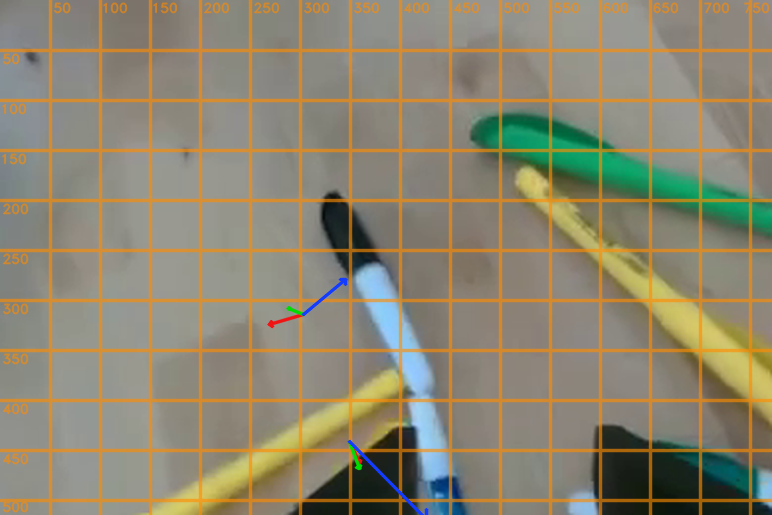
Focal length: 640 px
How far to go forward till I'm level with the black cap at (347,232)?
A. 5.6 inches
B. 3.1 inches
A
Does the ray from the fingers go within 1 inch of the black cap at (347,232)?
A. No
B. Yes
A
